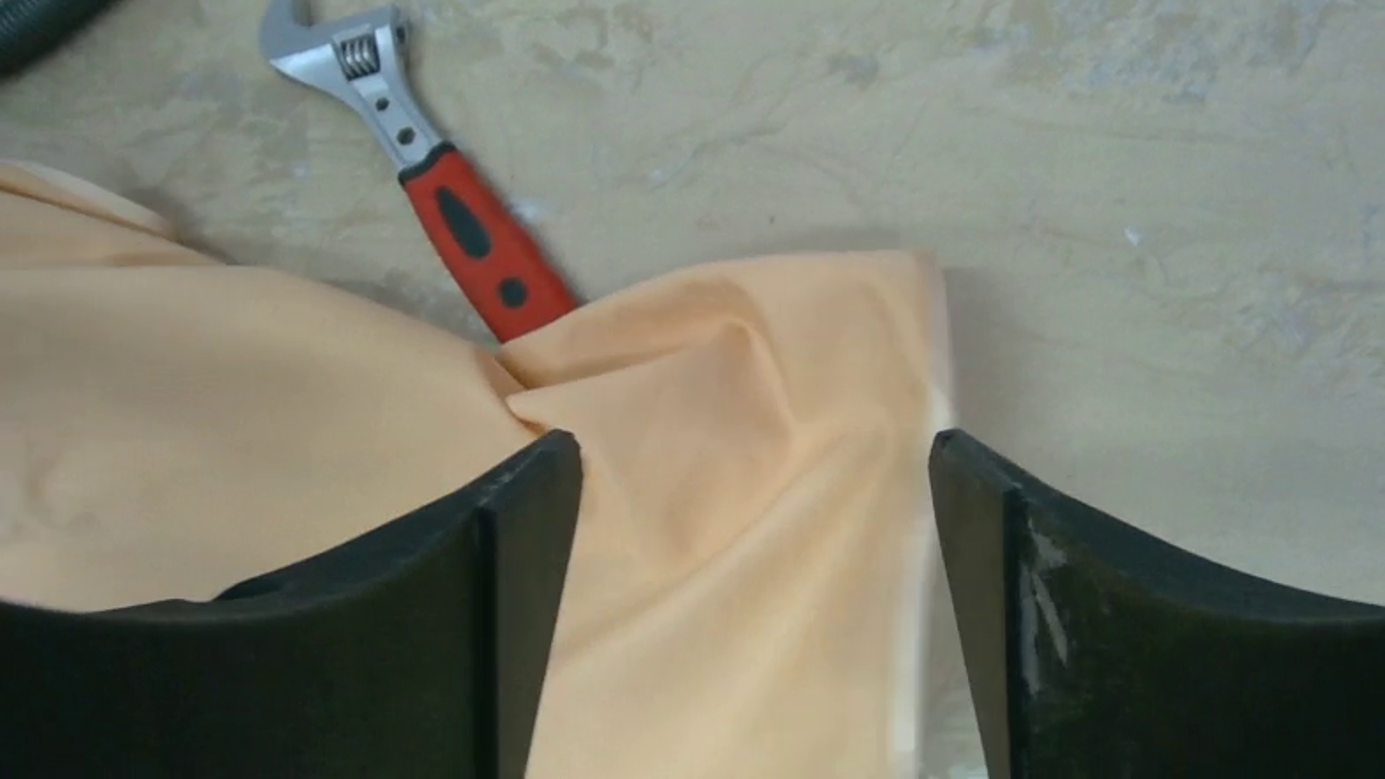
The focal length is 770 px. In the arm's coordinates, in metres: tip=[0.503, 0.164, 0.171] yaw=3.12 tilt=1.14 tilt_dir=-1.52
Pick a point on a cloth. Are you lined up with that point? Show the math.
Cloth: at (241, 415)
Where the gripper would land if lowered straight down: (812, 495)
Gap right in the picture ≈ -0.250 m
Gap up in the picture ≈ 0.037 m
Picture right, in the arm's axes = (cos(yaw), sin(yaw)) = (cos(3.12), sin(3.12)) = (-1.000, 0.022)
Picture up, in the arm's axes = (-sin(yaw), cos(yaw)) = (-0.022, -1.000)
Move = gap right × picture right + gap up × picture up = -0.250 × (-1.000, 0.022) + 0.037 × (-0.022, -1.000) = (0.249, -0.042) m
New position = tip + move = (0.503, 0.164) + (0.249, -0.042) = (0.752, 0.122) m
Length of the move = √(0.249² + (-0.042)²) = 0.253 m
Lined up (within 0.02 m)? 0.253 ≥ 0.02, so no
